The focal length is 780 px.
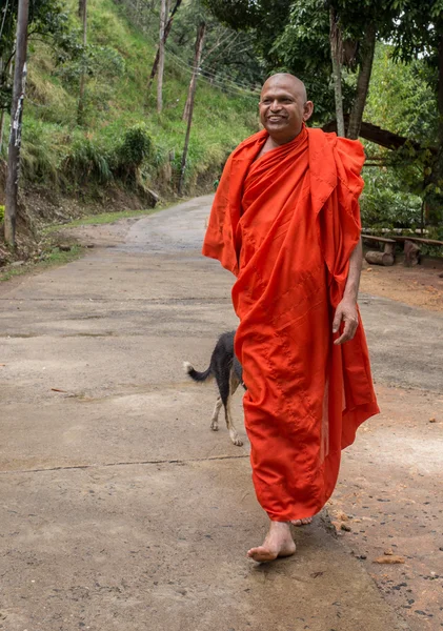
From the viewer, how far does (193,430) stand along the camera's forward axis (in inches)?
197

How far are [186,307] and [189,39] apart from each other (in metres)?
51.3

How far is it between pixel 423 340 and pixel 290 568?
5.53 m

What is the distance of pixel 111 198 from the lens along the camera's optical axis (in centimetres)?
3020

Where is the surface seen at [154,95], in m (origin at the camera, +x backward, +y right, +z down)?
(-51.72, -4.45, -14.57)

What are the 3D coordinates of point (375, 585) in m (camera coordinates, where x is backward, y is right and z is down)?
(-3.07, 0.60, 1.06)

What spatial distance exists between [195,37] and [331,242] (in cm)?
5596

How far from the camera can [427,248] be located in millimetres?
16172

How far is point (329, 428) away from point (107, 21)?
5263 centimetres

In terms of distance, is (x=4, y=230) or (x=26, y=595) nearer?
(x=26, y=595)

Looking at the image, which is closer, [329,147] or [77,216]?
[329,147]

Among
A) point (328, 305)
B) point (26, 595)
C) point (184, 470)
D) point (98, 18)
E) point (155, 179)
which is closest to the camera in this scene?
point (26, 595)

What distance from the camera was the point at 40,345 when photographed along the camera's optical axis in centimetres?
750

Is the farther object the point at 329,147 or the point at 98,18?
the point at 98,18

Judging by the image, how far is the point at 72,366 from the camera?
668 cm

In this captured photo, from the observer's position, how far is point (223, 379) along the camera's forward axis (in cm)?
482

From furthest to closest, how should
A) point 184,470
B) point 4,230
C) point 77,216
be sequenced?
point 77,216 > point 4,230 > point 184,470

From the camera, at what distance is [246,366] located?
3420mm

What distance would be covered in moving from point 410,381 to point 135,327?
3.35 meters

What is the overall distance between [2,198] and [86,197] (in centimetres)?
1105

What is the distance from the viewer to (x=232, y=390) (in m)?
4.82

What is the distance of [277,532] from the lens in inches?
129

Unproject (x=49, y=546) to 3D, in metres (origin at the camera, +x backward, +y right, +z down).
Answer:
(-3.29, -0.72, 0.97)
